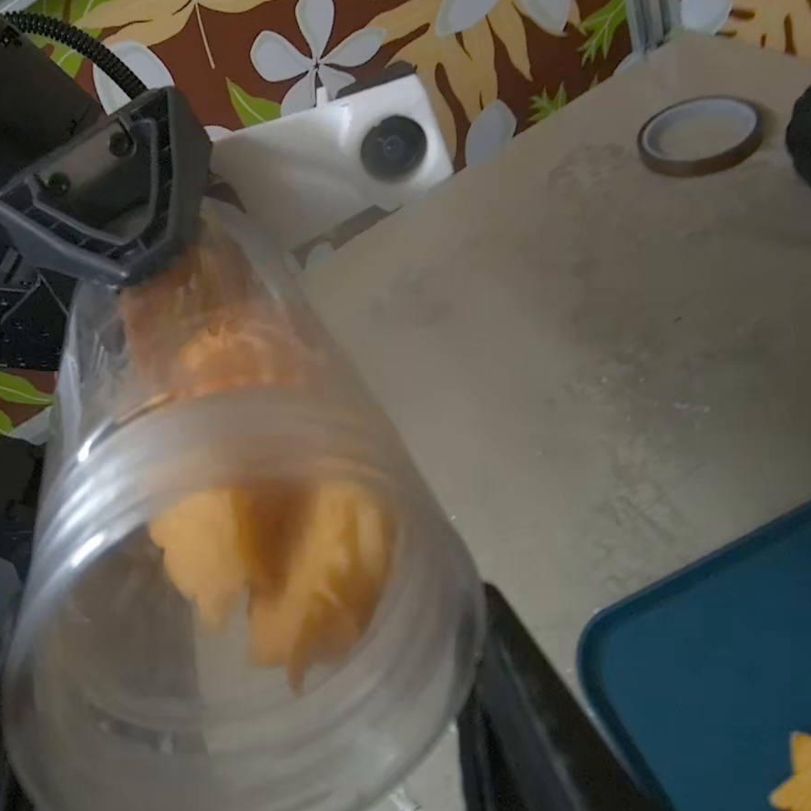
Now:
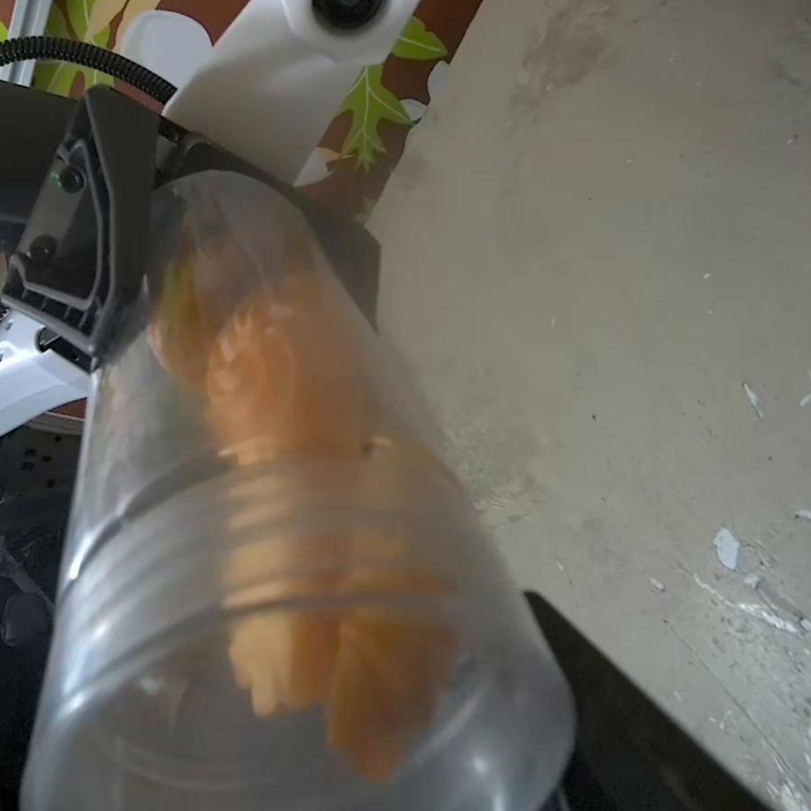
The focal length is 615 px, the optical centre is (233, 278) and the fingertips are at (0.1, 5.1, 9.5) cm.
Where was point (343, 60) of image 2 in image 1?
[365, 196]
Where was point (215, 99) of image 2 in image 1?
[245, 163]
